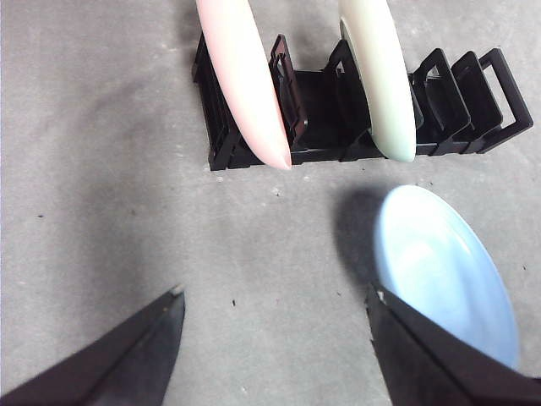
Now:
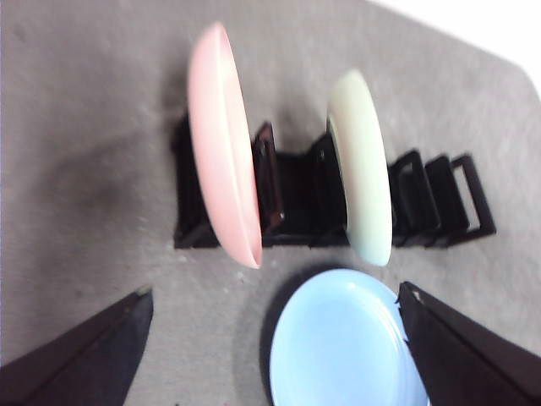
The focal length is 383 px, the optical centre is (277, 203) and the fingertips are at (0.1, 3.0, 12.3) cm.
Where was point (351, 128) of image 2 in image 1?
[363, 25]
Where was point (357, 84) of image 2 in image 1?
out of view
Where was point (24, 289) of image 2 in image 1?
[86, 211]
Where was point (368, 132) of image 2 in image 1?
[380, 23]
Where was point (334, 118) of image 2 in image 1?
[346, 19]
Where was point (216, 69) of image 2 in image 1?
out of view
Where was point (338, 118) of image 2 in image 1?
[350, 17]
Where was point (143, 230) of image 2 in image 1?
[180, 156]
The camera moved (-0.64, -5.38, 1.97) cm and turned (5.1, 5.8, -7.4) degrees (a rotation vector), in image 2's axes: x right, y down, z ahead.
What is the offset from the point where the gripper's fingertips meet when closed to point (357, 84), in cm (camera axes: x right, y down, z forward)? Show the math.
In image 1: out of view, so can't triangulate
Depth ≈ 33.5 cm
Right of the camera = (x − centre x) × depth / focal length = (357 − 277) × 33.5 / 383 = 7.0 cm
Down from the camera = (y − centre y) × depth / focal length = (84 − 203) × 33.5 / 383 = -10.4 cm
From the fingertips = (right, down, depth) − fingertips = (7.0, -10.4, 33.5) − (0.1, 3.0, 12.3) = (6.9, -13.4, 21.2) cm
Would closing now pinch that exact spot? no
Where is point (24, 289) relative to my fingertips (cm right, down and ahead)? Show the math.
In image 1: (86, 211)
Lens distortion: small
Without the rotation = (86, 211) rotated by (-5.1, -5.8, 7.4) degrees = (33, 218)
Shift in y = 218 − 289 = -71 px
Pixels from centre = 218 − 203 = 15 px
Depth = (focal length × move down − pixels from centre × move ahead) / shift = (383 × (-5.38) − 15 × 1.97) / (-71) = (-2060.54 − 29.55) / (-71) = -2090.09 / (-71) = 29.4 cm
Right of the camera ≈ -19.2 cm
Down from the camera ≈ 6.6 cm
From the fingertips = (right, down, depth) − fingertips = (-19.2, 6.6, 29.4) − (0.1, 3.0, 12.3) = (-19.3, 3.6, 17.1) cm
Would closing now pinch that exact spot? no
